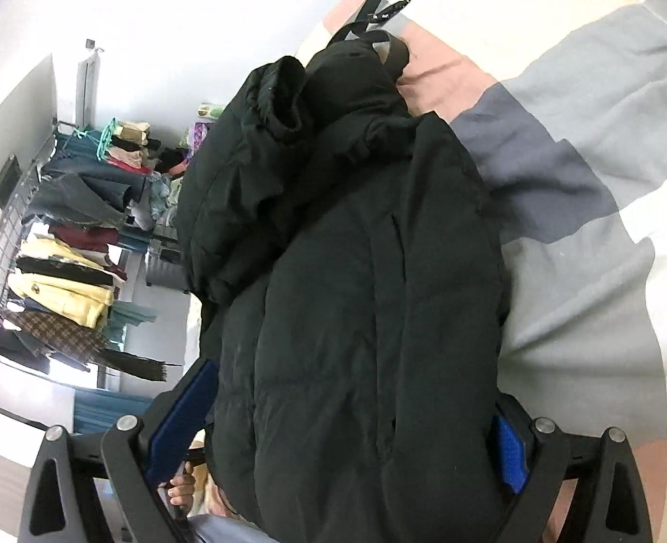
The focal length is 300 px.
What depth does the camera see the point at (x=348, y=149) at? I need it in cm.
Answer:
23.6 cm
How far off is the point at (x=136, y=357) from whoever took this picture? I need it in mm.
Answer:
1355 mm
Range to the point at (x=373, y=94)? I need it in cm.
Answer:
24.8 cm
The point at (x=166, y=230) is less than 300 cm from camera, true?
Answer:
yes
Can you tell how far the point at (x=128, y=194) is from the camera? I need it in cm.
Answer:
154.8 cm
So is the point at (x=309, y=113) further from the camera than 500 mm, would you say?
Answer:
no
